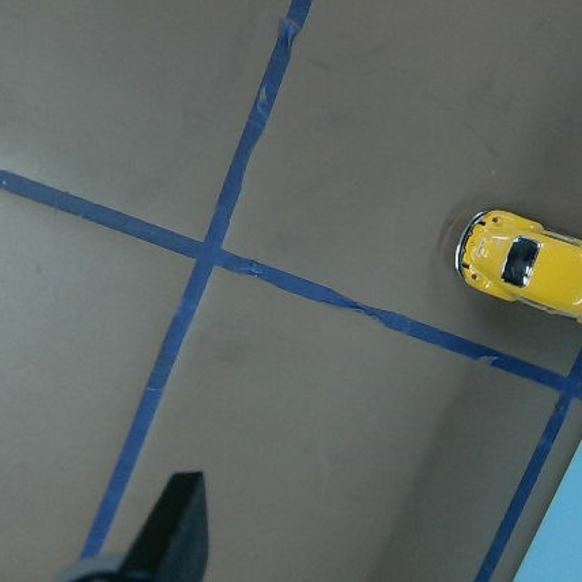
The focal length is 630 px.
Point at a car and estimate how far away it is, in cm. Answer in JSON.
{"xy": [511, 259], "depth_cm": 34.7}
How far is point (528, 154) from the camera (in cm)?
37.2
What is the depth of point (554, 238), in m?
0.344
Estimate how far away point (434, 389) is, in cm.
38.7
